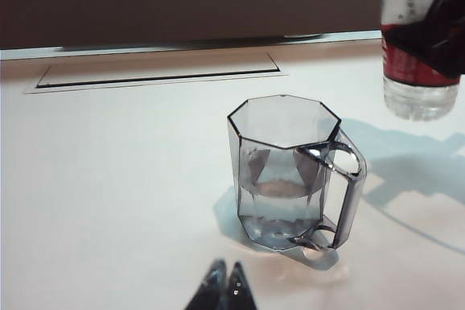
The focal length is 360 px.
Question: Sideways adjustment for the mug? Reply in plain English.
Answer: Measured sideways from the fingers, the position of the mug is 0.9 inches right.

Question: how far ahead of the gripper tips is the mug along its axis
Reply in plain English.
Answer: Moving straight along its axis, the tool tip reaches the level of the mug after 5.6 inches.

